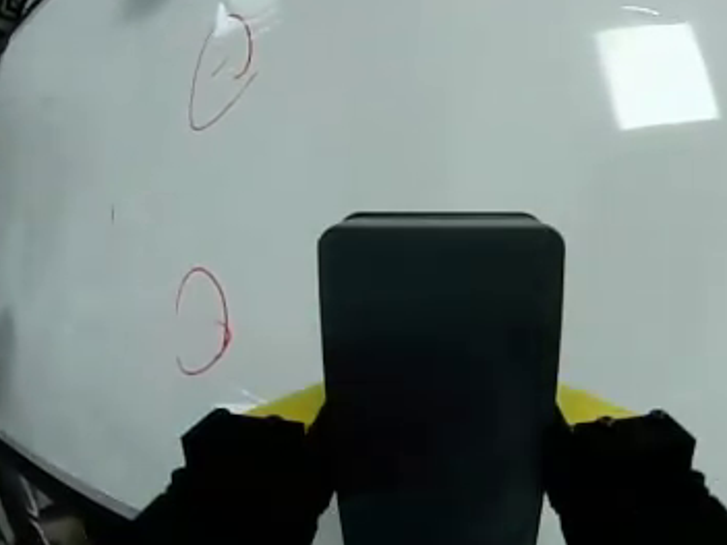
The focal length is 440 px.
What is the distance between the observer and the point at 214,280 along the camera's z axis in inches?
9.31

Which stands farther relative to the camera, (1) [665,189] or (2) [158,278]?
(2) [158,278]

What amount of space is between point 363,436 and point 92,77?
0.385m

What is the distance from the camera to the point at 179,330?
0.248 m

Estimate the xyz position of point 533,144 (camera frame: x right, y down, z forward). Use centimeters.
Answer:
(7.2, -5.4, 17.0)

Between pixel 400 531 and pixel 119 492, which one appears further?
pixel 119 492

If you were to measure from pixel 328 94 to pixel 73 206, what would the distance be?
25.0 cm

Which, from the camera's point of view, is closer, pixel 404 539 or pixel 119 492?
pixel 404 539

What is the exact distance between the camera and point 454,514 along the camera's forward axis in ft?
0.290

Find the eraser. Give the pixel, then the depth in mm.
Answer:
(440,349), 84 mm

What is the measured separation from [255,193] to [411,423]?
0.170 m

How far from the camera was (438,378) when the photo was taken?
3.36 inches

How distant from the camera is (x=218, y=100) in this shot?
23.9 centimetres

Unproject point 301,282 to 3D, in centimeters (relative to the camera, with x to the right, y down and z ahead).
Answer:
(-3.1, 0.5, 21.4)

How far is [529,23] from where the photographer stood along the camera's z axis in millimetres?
169

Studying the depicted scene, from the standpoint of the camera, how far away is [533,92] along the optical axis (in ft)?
0.556

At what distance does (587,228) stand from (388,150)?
0.096 metres

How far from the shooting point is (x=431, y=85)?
18.8 centimetres
